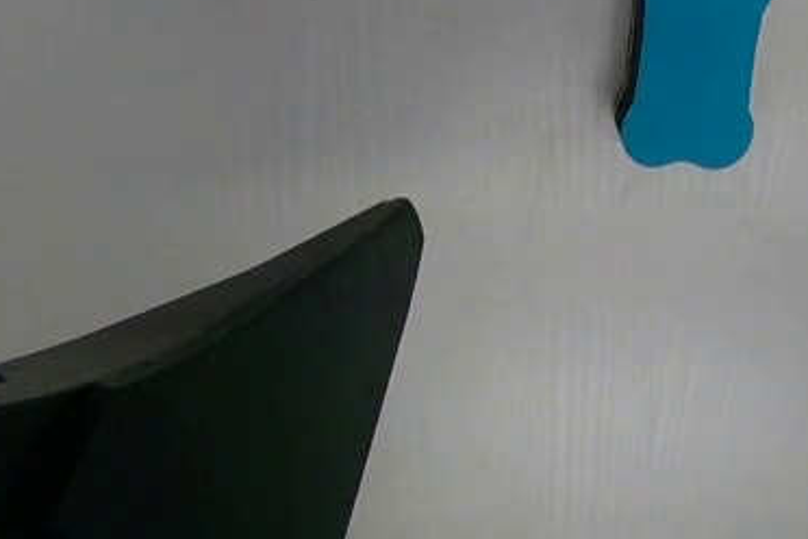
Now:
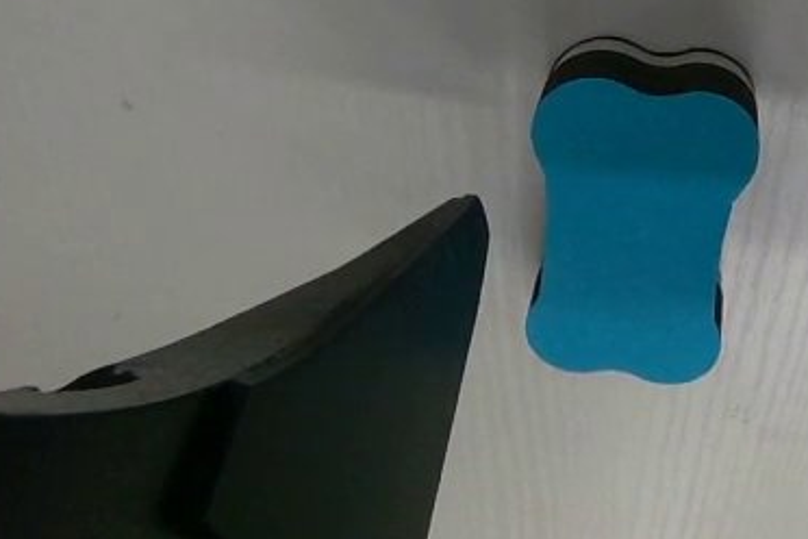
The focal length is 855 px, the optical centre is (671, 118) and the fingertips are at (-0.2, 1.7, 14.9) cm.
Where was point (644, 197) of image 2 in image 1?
[708, 12]
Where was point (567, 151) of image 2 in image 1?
out of view
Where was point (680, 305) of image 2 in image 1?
[728, 99]
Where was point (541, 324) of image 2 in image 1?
[632, 127]
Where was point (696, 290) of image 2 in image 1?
[739, 85]
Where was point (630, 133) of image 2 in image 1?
out of view
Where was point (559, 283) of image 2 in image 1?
[647, 90]
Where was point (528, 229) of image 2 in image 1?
[604, 80]
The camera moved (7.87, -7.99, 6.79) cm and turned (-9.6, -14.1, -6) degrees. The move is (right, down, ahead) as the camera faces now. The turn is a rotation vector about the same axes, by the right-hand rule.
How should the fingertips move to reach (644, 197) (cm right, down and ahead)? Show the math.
Same point in image 1: (708, 12)
Lens distortion: small
With the camera's turn undone = (708, 12) rotated by (9.6, 14.1, 6) degrees = (951, -130)
Shift in y = -130 - 197 = -327 px
Pixels from centre = -130 - 118 = -248 px
Depth = (focal length × move down - pixels from centre × move ahead) / shift = (855 × (-7.99) - (-248) × 6.79) / (-327) = (-6831.45 - (-1683.92)) / (-327) = -5147.53 / (-327) = 15.7 cm
Right of the camera = (x - centre x) × depth / focal length = (644 - 671) × 15.7 / 855 = -0.5 cm
Down from the camera = (y - centre y) × depth / focal length = (197 - 118) × 15.7 / 855 = 1.5 cm
Offset = (right, down, depth) - fingertips = (-0.5, 1.5, 15.7) - (-0.2, 1.7, 14.9) = (-0.3, -0.2, 0.8) cm
Between the fingers? maybe
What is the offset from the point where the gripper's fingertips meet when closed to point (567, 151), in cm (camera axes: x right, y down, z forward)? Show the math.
Same point in image 1: out of view, so can't triangulate
Depth ≈ 15.4 cm
Right of the camera = (x - centre x) × depth / focal length = (567 - 671) × 15.4 / 855 = -1.9 cm
Down from the camera = (y - centre y) × depth / focal length = (151 - 118) × 15.4 / 855 = 0.6 cm
Offset = (right, down, depth) - fingertips = (-1.9, 0.6, 15.4) - (-0.2, 1.7, 14.9) = (-1.7, -1.1, 0.5) cm
Between the fingers? maybe
